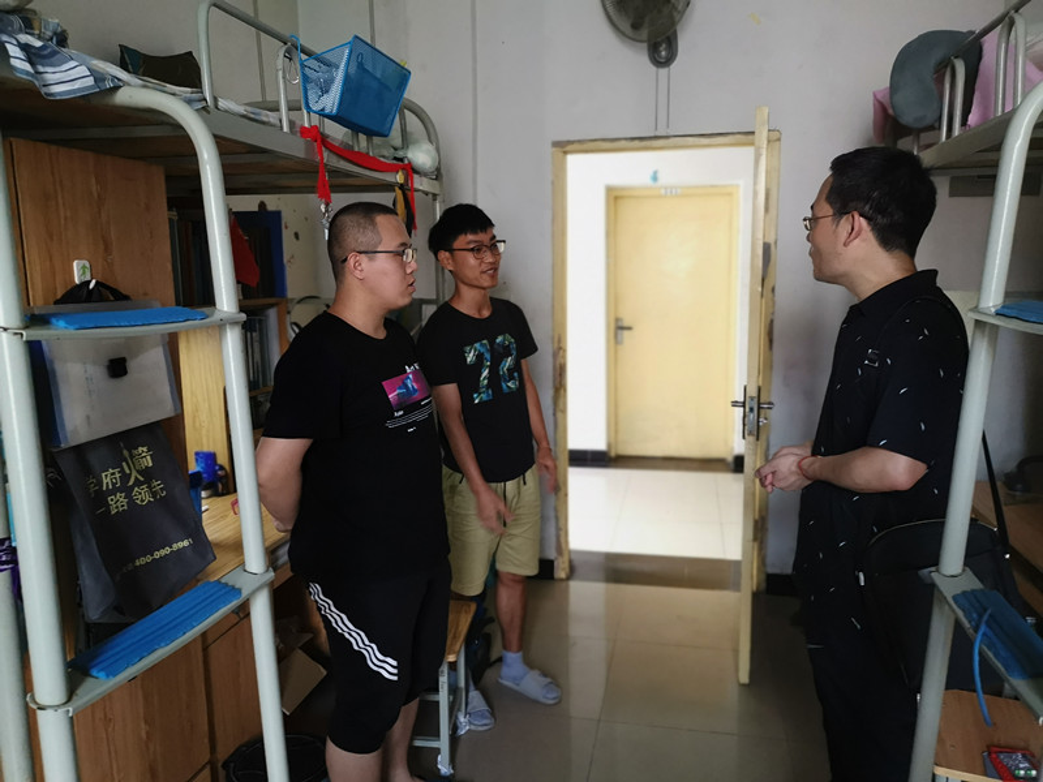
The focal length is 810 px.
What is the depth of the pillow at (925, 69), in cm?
284.6
